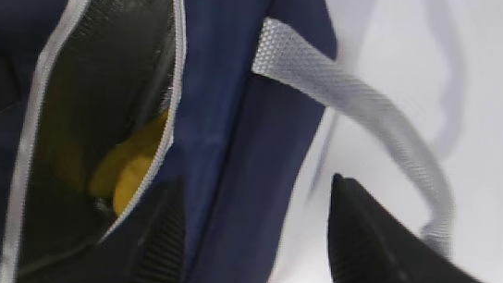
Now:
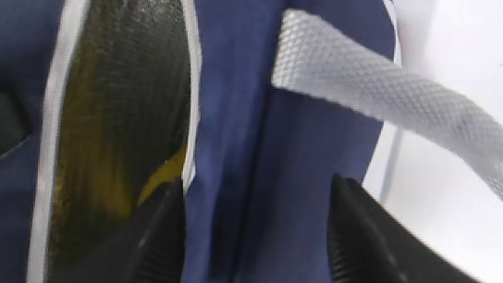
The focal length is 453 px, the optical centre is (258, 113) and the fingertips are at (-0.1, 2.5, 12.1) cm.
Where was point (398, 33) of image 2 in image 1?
[339, 46]
